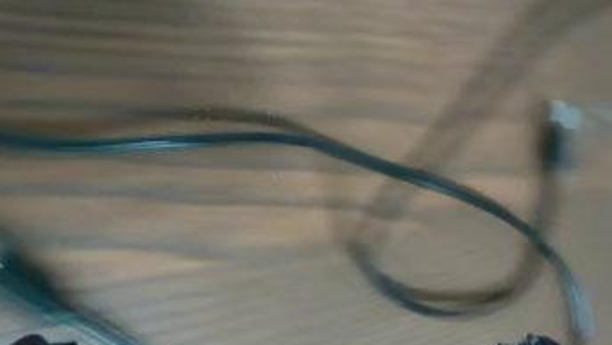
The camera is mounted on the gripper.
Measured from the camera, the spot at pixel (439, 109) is 282 millimeters away.
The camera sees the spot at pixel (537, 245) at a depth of 309 millimeters.
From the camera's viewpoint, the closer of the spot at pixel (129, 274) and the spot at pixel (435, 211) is the spot at pixel (129, 274).
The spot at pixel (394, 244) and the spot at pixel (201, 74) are 112 millimeters apart.
